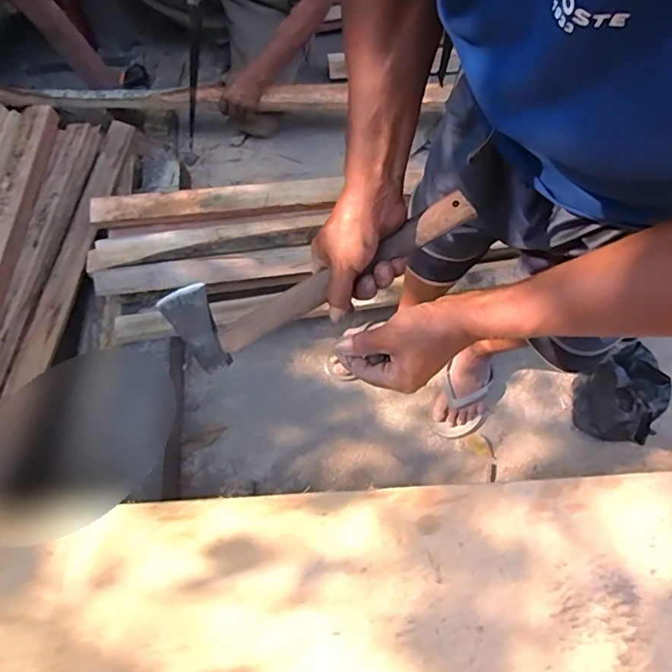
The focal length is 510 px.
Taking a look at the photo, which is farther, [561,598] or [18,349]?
[18,349]

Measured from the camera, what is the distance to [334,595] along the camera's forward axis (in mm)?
591

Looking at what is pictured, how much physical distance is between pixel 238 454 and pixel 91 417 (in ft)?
0.998

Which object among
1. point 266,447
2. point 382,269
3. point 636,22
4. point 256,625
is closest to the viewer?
point 636,22

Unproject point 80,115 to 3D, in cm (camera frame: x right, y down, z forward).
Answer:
(-71.2, -62.2, 139.9)

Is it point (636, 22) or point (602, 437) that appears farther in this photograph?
point (602, 437)

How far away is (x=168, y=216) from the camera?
1082 mm

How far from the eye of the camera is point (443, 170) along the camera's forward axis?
2.170ft

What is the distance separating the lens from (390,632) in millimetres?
580

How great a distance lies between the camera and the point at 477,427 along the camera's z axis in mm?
1134

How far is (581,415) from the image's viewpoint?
111.9 centimetres

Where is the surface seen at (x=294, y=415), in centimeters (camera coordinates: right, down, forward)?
(-9.1, 17.3, 117.5)

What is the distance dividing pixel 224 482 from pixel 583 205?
35.31 inches

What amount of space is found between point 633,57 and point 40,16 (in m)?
1.447

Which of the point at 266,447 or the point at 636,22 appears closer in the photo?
the point at 636,22

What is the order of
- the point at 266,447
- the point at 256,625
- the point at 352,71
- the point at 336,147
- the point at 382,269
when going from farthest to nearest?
the point at 336,147 > the point at 266,447 > the point at 256,625 > the point at 382,269 > the point at 352,71

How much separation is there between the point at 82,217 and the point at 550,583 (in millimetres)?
1129

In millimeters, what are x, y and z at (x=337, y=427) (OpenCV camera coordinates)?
(6, 197, 1158)

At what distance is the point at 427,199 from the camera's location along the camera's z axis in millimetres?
699

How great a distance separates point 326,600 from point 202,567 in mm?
142

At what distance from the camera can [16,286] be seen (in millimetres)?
1023

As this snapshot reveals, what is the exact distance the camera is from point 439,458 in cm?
112.1

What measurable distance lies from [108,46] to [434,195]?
1.394m
